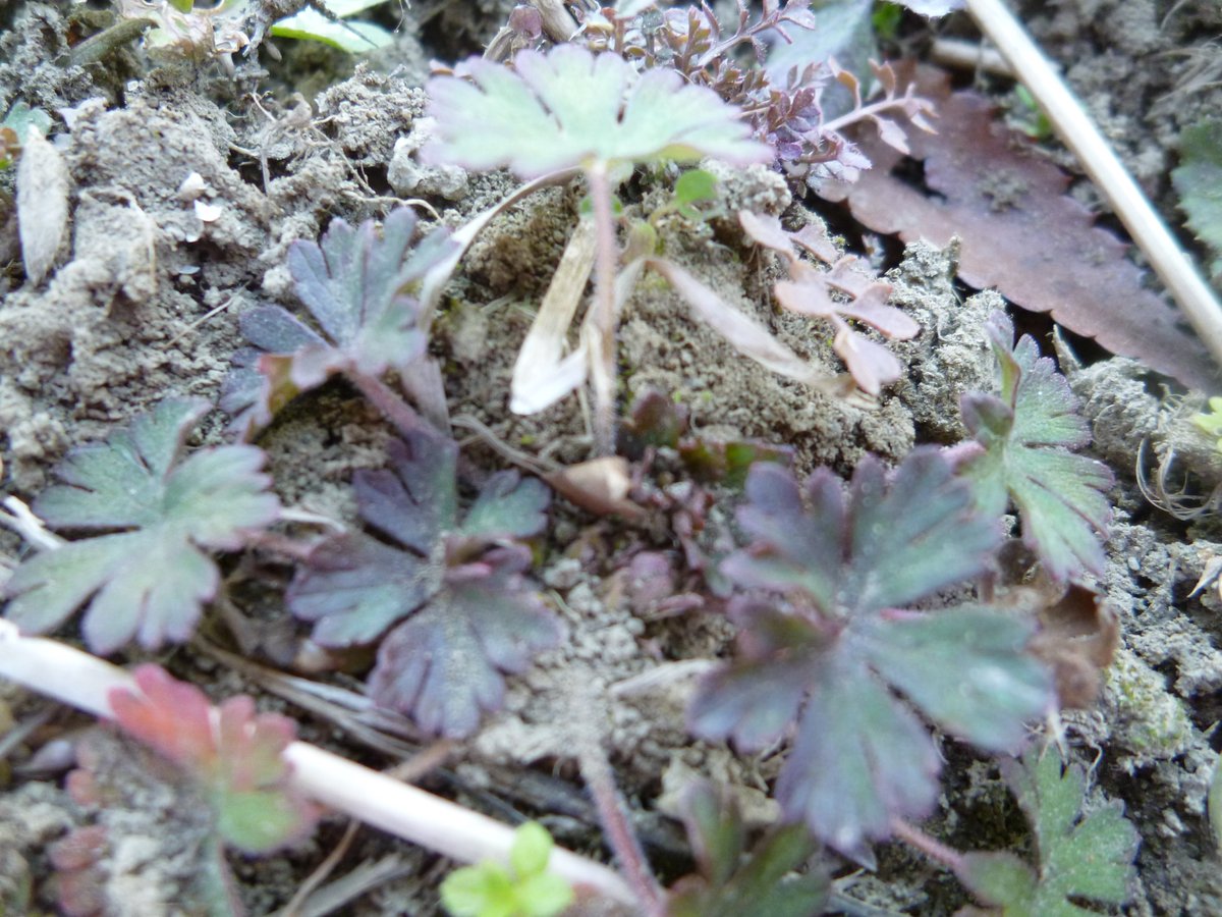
1. Quick check: width of the withered leaf at (41,204)?
0.005 metres
2. How much does the rosette of leaves at (866,643) measure along its longest side?
(A) 0.083 metres (B) 0.031 metres (C) 0.050 metres
(B) 0.031 metres
3. What's the camera depth reading for the small green seedling at (591,143)?
(A) 0.104 metres (B) 0.169 metres
(A) 0.104 metres
4. Compare the depth of the withered leaf at (41,204) and the rosette of leaves at (866,643); which is closer to the camera?
(A) the withered leaf (B) the rosette of leaves
(B) the rosette of leaves
5. How long is the small green seedling at (591,143)?
(A) 0.018 metres (B) 0.010 metres (C) 0.033 metres
(C) 0.033 metres
